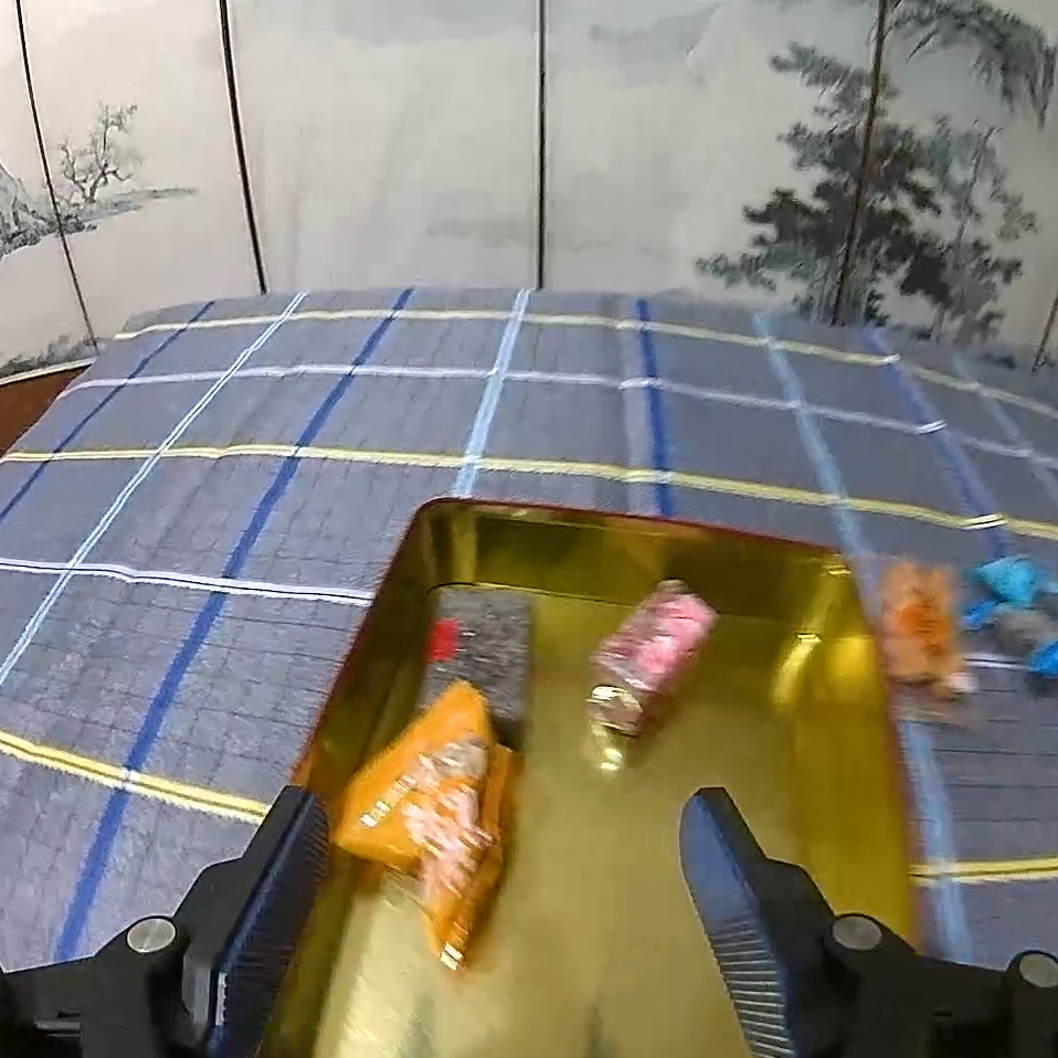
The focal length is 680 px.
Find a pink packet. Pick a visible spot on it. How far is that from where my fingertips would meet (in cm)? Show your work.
Where the fingertips would meet: pixel (505, 802), depth ≈ 13.1 cm
Pink packet: pixel (651, 655), depth ≈ 23.1 cm
Forward = object depth - fingertip depth = 23.1 - 13.1 = 10.0 cm
Right of the fingertips ≈ 5.0 cm
Down from the fingertips ≈ -2.4 cm
Total distance = √(forward² + right² + down²) = √(10.0² + 5.0² + (-2.4)²) = 11.4 cm
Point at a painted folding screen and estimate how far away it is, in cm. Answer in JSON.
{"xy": [510, 75], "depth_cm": 76.2}
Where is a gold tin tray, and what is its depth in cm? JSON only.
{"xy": [854, 759], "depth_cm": 21.3}
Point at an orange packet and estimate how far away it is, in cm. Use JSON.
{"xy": [432, 811], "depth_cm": 19.0}
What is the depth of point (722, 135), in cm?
78.1
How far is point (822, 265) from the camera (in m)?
0.90
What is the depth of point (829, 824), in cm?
21.5
